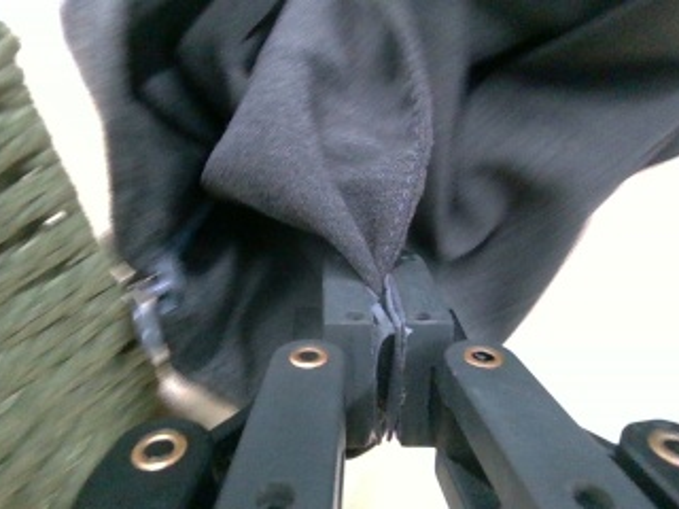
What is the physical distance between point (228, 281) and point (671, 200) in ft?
0.742

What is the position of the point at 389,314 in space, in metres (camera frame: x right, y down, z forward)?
(0.009, 0.011, 0.084)

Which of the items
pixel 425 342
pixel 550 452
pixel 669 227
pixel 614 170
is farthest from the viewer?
pixel 669 227

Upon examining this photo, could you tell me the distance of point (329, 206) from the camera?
0.094 meters

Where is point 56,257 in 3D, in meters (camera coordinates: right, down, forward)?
(-0.047, 0.001, 0.074)

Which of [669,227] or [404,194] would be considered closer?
[404,194]

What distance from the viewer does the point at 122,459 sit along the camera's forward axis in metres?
0.053

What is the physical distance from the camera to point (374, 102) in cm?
10.1

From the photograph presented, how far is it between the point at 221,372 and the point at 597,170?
0.104 m

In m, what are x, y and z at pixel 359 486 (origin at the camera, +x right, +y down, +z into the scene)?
(0.005, 0.064, 0.126)

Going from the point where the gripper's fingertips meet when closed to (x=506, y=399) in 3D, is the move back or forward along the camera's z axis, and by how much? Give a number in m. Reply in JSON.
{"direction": "back", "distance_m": 0.053}

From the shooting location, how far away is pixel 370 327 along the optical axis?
7.7 centimetres

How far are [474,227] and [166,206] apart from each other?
80mm

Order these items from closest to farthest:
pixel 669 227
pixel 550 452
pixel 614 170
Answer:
pixel 550 452
pixel 614 170
pixel 669 227

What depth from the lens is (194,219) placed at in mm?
122

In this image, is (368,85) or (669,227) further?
(669,227)

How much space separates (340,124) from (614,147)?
67 mm

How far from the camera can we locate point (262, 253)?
12.2cm

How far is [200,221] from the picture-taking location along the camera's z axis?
0.122 meters

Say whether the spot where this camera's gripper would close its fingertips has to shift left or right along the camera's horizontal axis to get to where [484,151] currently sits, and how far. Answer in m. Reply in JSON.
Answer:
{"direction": "right", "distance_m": 0.030}

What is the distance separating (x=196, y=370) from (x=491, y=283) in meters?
0.081

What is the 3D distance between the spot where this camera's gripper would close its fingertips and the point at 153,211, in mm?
56

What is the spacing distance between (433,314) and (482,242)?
0.054 metres

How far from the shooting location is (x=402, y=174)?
0.095 m

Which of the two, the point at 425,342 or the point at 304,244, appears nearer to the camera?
the point at 425,342

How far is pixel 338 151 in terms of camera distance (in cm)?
9.8

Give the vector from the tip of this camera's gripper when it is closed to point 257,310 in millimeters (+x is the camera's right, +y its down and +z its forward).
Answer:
(-27, 7, 6)
